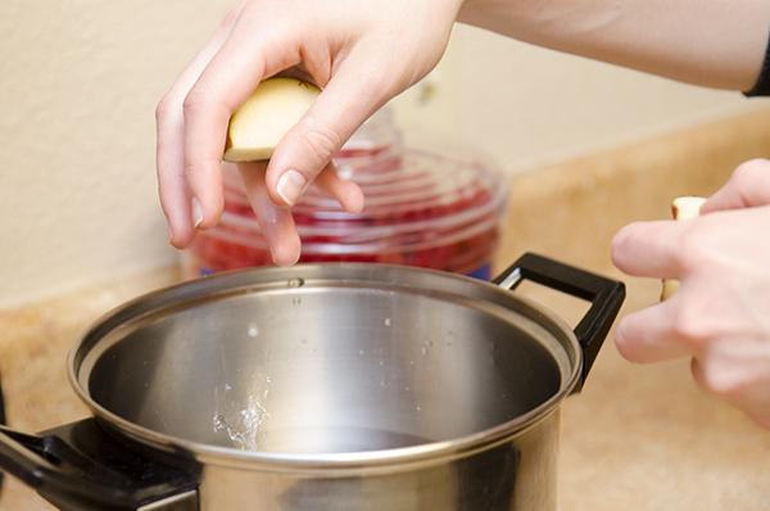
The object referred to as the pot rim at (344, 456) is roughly 203mm long.
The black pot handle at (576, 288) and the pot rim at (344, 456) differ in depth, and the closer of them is the pot rim.
